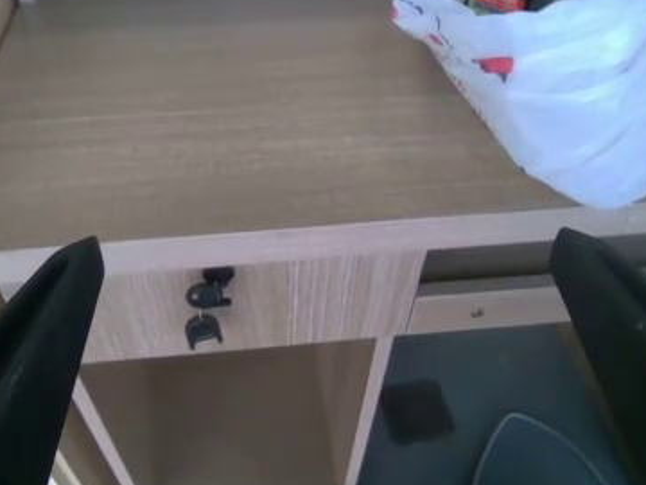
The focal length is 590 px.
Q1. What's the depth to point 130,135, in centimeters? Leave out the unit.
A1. 40.7

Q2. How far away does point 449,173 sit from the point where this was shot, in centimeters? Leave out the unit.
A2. 40.1

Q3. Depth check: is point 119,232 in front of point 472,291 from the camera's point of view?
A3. Yes

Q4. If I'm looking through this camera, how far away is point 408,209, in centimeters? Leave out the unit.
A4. 37.4

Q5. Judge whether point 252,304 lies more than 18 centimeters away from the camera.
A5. Yes

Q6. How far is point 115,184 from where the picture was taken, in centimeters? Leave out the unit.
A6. 37.1

